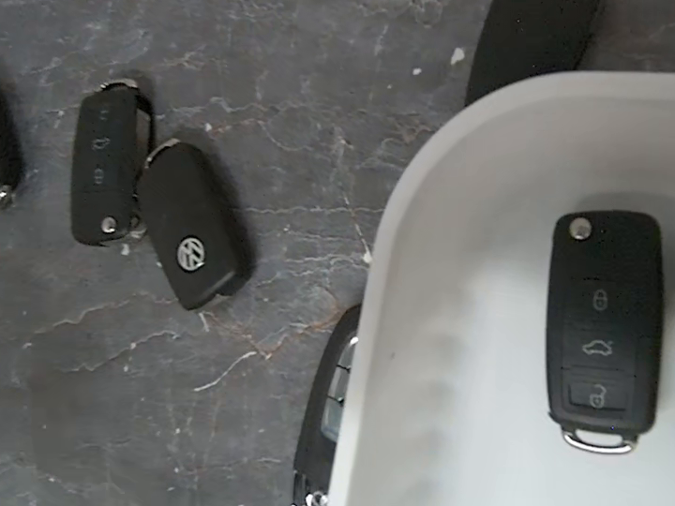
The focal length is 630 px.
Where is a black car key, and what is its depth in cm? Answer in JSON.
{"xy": [607, 244], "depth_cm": 19.2}
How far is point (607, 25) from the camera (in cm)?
21.9
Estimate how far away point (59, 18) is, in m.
0.311
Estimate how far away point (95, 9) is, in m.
0.303
